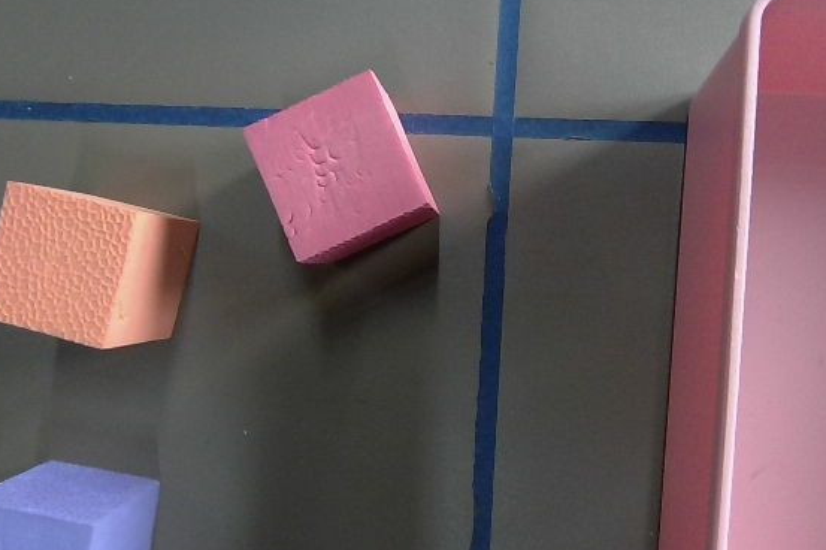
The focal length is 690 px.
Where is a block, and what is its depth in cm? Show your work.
Position in the image: (333, 156)
Opposite edges: (272, 200), (406, 142)
Apparent size = sqrt((406 - 272)**2 + (200 - 142)**2) = 146 px
Actual size ~ 6.1 cm
Distance = focal length * actual size / apparent size = 690 * 6.1 / 146 = 28.8 cm
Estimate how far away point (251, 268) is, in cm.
34.6
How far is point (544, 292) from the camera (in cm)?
33.4
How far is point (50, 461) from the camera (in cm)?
35.0
